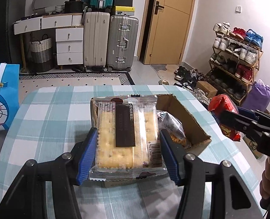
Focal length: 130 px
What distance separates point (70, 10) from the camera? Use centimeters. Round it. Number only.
141

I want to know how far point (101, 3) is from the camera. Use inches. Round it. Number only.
60

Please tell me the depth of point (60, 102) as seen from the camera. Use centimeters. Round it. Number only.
50

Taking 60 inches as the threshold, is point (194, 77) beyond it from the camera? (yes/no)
Yes

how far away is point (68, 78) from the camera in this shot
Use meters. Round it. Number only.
1.82

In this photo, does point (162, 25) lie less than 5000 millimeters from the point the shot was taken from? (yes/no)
Yes

